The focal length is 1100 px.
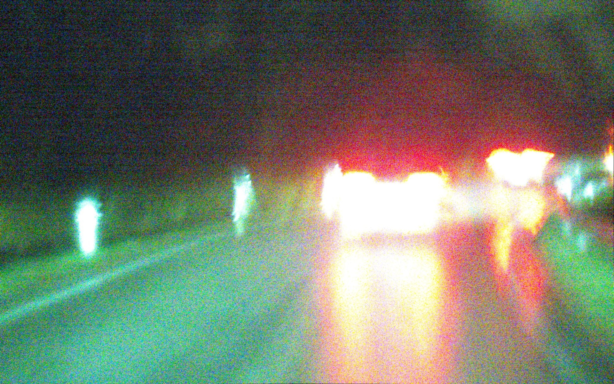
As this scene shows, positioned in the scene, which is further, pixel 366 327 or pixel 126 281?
pixel 126 281

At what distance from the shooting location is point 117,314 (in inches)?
411

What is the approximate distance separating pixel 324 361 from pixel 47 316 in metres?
3.31

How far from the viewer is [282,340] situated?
349 inches

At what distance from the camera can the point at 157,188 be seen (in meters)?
28.8

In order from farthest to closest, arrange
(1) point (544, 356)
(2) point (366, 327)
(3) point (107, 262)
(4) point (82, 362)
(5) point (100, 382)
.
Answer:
(3) point (107, 262)
(2) point (366, 327)
(1) point (544, 356)
(4) point (82, 362)
(5) point (100, 382)

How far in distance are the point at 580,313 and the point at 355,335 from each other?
2620 mm

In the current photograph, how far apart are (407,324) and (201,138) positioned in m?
23.3

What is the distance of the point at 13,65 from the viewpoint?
22.0 metres

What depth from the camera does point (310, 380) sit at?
24.7 ft

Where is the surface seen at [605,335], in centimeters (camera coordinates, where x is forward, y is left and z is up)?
(980, -269, -131)

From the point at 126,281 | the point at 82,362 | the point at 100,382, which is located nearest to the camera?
the point at 100,382

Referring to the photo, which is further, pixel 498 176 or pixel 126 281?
pixel 498 176

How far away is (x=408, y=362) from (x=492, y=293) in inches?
178

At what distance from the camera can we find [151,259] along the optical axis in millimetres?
15344

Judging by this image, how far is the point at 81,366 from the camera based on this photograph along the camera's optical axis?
7.98 m

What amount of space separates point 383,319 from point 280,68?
1240 inches

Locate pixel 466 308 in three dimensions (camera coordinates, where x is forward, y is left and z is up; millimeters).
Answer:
(11014, -1626, -1205)

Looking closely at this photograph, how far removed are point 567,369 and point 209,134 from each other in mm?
25824

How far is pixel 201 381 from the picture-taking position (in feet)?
24.2

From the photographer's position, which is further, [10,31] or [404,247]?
[10,31]

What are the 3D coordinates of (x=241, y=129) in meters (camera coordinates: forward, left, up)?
(34.94, 2.02, 1.84)

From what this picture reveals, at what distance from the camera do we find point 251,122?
41.7m
